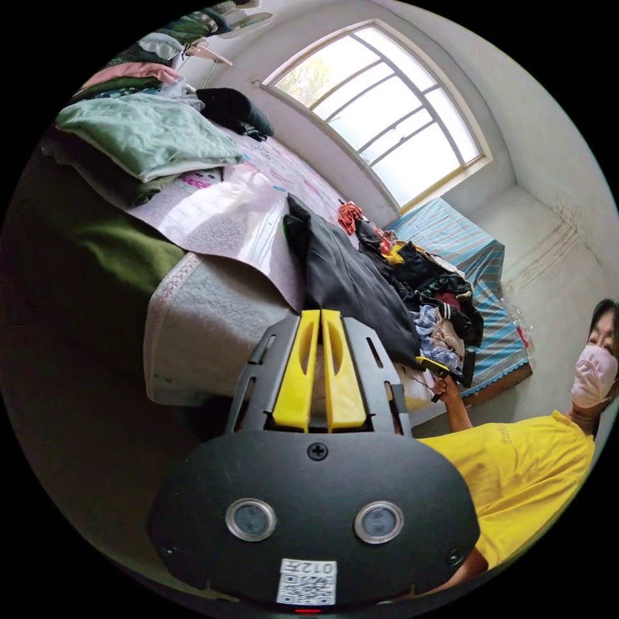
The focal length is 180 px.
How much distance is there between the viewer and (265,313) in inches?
9.00

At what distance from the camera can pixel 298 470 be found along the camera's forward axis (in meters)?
0.04

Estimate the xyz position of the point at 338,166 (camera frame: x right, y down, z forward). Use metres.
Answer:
(0.404, -2.183, 2.135)

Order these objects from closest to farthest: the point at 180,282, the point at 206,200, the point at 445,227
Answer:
the point at 180,282
the point at 206,200
the point at 445,227

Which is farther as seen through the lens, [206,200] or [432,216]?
[432,216]

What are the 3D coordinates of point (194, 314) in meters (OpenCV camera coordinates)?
(-0.125, 0.000, 0.171)

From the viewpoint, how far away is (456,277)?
1.18 metres

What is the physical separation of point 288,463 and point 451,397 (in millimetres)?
836

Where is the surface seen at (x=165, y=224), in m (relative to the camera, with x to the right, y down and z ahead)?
(-0.195, -0.122, 0.178)

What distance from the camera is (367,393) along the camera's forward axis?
70 mm

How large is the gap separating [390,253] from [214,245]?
1457 millimetres

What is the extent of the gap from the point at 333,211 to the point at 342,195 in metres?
1.70

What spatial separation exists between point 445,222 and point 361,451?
9.545 ft

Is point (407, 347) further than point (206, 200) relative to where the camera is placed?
Yes

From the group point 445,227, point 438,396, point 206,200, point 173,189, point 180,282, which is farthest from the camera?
point 445,227

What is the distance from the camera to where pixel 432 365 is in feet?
2.04

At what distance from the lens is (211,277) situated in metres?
0.20

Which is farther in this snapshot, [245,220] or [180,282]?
[245,220]

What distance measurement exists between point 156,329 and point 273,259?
18.8cm

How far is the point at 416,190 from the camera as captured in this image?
2.46 metres

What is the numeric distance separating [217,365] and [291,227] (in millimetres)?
301

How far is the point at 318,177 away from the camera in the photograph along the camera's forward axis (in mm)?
1735

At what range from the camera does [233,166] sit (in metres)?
0.41
